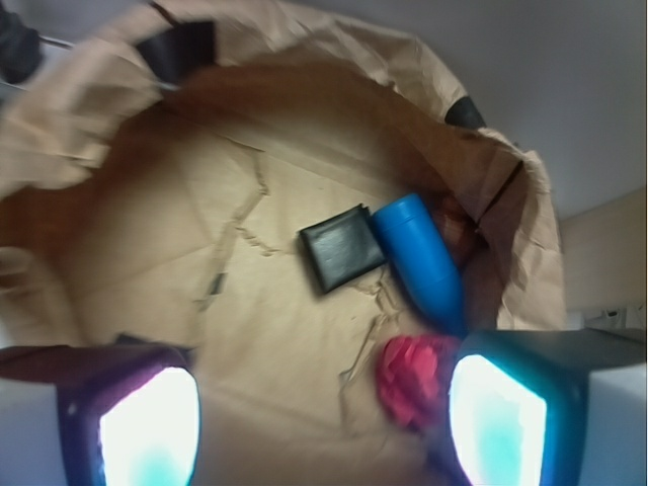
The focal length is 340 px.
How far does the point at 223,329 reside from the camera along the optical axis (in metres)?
0.235

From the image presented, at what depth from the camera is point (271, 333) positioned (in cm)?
24.3

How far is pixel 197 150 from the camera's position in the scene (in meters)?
0.256

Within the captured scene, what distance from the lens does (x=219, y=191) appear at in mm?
258

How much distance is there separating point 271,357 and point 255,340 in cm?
1.7

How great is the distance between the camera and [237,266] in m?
0.249

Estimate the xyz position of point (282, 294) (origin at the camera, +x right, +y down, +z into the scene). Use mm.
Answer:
(-19, 35, 252)

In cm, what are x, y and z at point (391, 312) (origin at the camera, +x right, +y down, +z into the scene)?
(6.6, 5.1, 26.3)

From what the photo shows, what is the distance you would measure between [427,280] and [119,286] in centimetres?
21.3

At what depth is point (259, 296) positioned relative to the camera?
0.248 metres

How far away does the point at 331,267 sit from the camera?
0.238 meters

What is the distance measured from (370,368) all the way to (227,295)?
120 millimetres

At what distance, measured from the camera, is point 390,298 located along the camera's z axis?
0.266 metres

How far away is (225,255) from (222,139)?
0.093 meters

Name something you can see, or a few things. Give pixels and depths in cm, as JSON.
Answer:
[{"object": "black wallet", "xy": [341, 248], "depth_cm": 24.3}, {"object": "brown paper sheet", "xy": [204, 294], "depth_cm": 23.8}, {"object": "blue bottle", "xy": [424, 261], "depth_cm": 23.5}]
